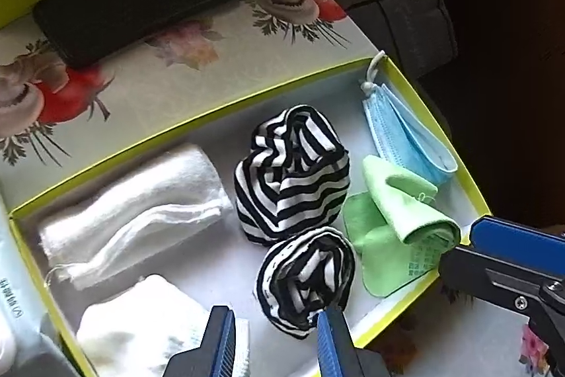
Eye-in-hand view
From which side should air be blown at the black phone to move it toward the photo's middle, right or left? left
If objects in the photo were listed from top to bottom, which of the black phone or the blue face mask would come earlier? the black phone
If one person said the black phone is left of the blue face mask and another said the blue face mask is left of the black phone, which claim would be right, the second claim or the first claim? the first claim
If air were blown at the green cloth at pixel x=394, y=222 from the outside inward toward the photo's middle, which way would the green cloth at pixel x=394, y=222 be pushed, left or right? left
